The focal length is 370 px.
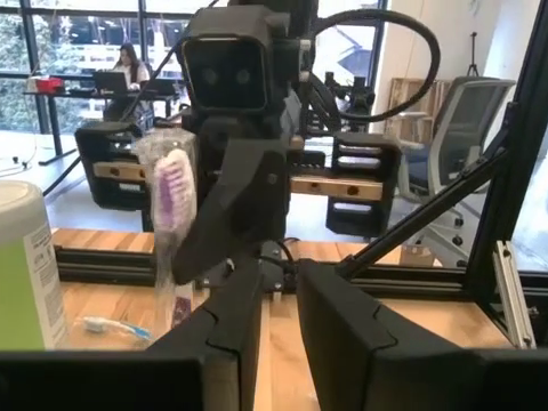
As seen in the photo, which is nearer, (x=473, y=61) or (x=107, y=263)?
(x=107, y=263)

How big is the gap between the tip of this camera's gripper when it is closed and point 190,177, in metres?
0.06

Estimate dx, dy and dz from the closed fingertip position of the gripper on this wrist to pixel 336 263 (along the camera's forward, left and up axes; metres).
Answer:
(0.515, -0.100, -0.076)

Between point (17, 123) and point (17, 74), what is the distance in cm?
56.0

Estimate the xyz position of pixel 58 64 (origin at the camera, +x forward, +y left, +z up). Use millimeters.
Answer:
(3949, 2402, 1576)

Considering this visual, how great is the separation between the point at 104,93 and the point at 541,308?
3.67 metres

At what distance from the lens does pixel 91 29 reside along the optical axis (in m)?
3.83

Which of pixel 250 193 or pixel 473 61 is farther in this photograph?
pixel 473 61

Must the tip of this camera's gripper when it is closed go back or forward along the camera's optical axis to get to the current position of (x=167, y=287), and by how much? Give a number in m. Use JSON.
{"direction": "forward", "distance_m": 0.034}

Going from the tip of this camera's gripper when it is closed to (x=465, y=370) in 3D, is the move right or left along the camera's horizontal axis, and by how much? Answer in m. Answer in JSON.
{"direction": "right", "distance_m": 0.017}

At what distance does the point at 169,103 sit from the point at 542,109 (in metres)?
3.33

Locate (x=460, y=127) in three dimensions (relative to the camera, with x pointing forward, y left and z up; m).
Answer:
(2.213, -1.074, 0.452)

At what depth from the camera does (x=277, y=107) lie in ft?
0.68

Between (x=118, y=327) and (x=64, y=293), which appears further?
(x=64, y=293)

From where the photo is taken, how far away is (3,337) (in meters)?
0.32

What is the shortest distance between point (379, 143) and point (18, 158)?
451.4 cm

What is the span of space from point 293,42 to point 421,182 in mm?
2246

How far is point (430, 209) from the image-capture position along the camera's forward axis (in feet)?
1.75

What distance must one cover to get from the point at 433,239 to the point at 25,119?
4.47m

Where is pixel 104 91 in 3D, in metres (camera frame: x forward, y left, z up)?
(3.428, 1.625, 1.088)

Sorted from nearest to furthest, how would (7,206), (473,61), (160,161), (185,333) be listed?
(185,333)
(160,161)
(7,206)
(473,61)

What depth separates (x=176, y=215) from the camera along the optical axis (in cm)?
13.9

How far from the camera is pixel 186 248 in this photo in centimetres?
14.4

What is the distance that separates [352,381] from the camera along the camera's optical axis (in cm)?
6.7

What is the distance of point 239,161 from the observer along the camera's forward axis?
0.18 meters

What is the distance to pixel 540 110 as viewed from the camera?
483 mm

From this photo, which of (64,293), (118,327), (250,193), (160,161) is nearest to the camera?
(160,161)
